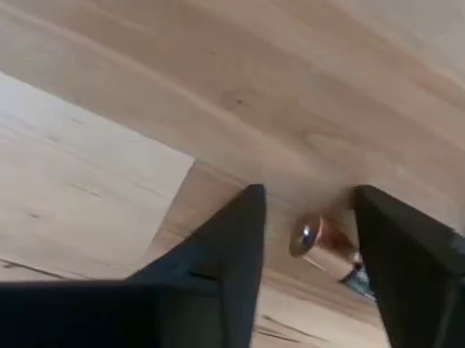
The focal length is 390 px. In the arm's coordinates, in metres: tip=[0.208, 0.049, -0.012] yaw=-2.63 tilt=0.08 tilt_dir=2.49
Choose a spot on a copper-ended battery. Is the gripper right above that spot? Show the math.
Copper-ended battery: at (322, 246)
Spot straight below the gripper: (314, 199)
Error right in the image ≈ 0.003 m
Error up in the image ≈ -0.012 m
Image right, in the arm's axes = (cos(yaw), sin(yaw)) = (cos(-2.63), sin(-2.63)) = (-0.872, -0.490)
Image up, in the arm's axes = (-sin(yaw), cos(yaw)) = (0.490, -0.872)
Move = error right × image right + error up × image up = 0.003 × (-0.872, -0.490) + (-0.012) × (0.490, -0.872) = (-0.008, 0.009) m
Target = tip + move = (0.208, 0.049) + (-0.008, 0.009) = (0.200, 0.058) m
Distance to move = √((-0.008)² + 0.009²) = 0.012 m
Lined up (within 0.02 m)? 0.012 < 0.02, so yes
